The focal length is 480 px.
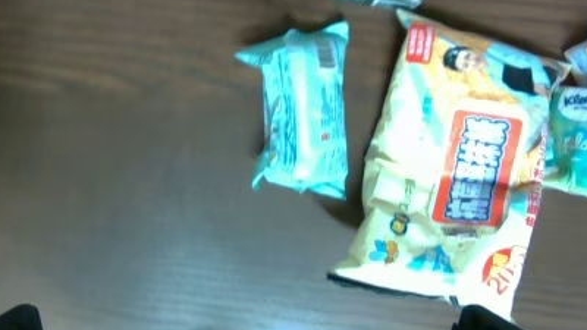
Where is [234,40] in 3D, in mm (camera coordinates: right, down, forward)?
(-46, -94, 357)

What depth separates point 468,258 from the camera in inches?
11.90

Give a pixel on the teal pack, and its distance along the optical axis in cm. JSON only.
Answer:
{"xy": [303, 110], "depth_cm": 32.7}

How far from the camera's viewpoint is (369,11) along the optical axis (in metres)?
0.364

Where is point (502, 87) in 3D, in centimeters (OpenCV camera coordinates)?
(13.5, -5.1, 32.6)

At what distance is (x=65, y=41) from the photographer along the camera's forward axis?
0.347 m

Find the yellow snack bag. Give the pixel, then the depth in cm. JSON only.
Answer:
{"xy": [449, 179], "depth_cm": 34.1}

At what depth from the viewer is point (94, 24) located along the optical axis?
34.8 centimetres

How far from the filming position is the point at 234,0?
35.6cm

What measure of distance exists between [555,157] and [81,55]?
35.1 centimetres

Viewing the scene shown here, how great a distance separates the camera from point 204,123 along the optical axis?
358 mm

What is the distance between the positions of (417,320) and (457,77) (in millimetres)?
186

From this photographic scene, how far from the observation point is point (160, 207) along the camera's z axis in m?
0.359

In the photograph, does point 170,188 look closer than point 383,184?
No

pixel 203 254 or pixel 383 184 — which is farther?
pixel 203 254

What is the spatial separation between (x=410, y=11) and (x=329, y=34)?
6.7 centimetres

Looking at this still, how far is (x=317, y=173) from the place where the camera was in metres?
0.337

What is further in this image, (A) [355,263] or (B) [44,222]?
(B) [44,222]

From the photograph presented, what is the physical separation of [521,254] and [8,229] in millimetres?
362
